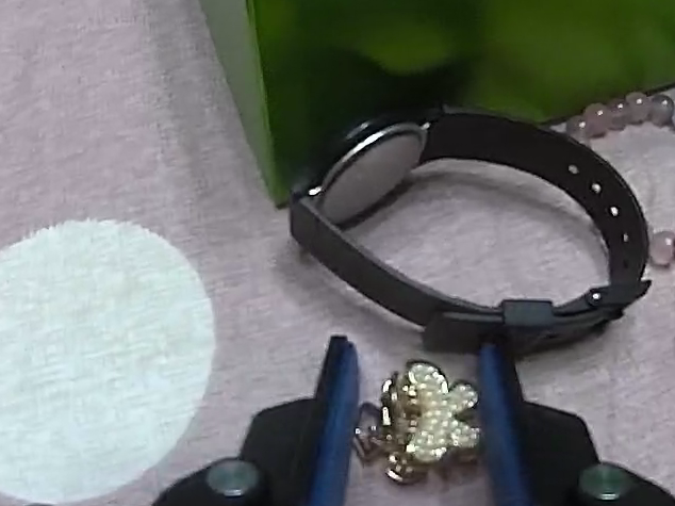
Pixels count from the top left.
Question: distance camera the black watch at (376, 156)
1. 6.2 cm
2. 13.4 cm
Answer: 2.

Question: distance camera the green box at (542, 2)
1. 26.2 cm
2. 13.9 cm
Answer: 2.

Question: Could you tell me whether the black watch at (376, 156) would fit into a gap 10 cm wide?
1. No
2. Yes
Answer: 2.

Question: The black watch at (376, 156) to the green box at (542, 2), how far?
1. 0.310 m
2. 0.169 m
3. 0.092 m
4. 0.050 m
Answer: 4.

